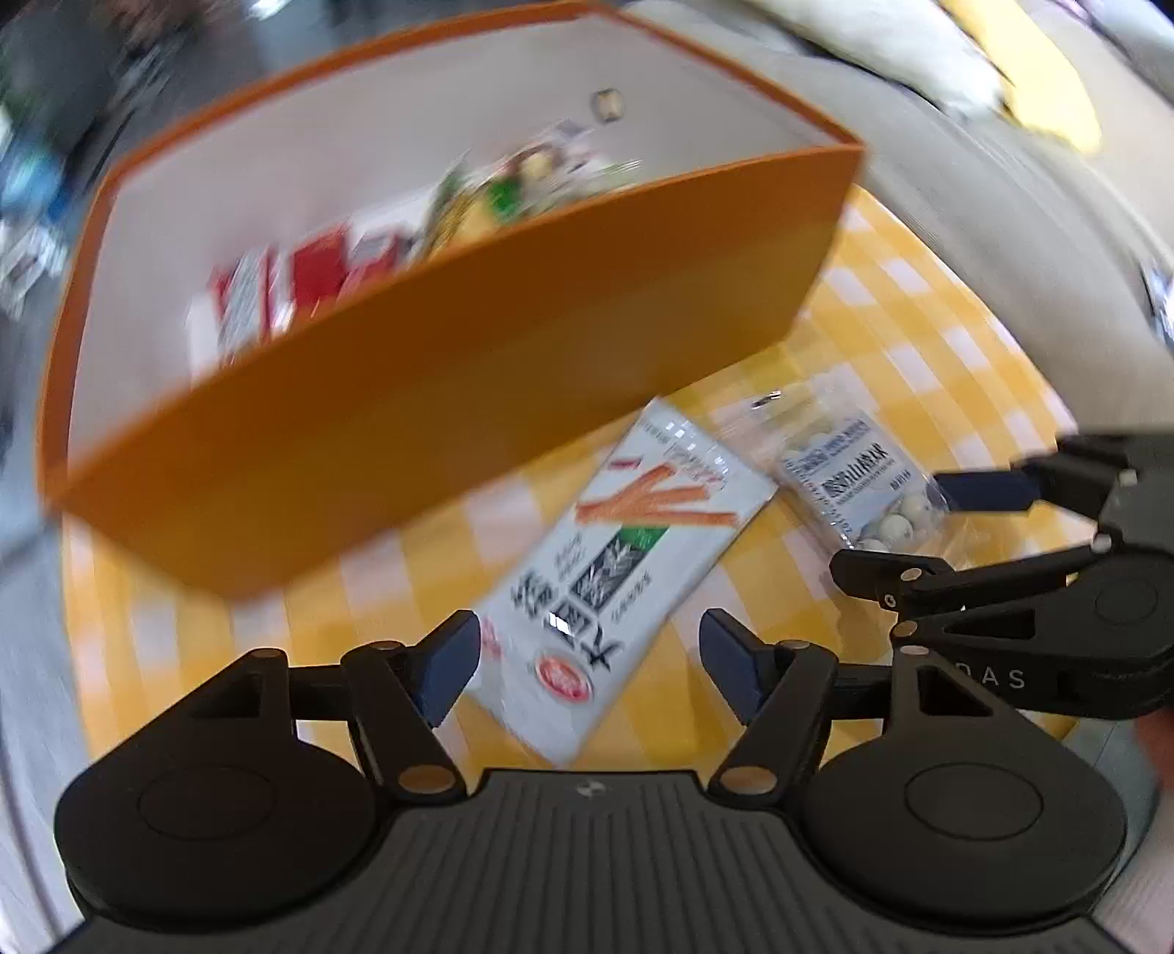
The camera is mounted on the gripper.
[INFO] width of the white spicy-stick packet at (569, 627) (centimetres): 5.3
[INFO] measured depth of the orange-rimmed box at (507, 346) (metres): 0.155
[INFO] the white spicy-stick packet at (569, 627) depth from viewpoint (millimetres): 189
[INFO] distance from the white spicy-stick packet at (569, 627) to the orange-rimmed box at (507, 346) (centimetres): 9.8
